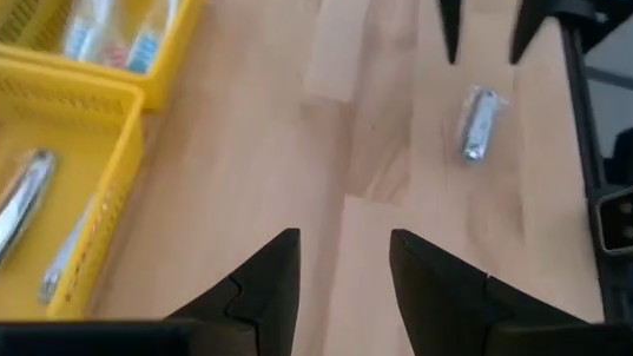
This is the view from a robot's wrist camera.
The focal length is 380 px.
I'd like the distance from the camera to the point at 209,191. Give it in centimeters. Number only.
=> 26.1
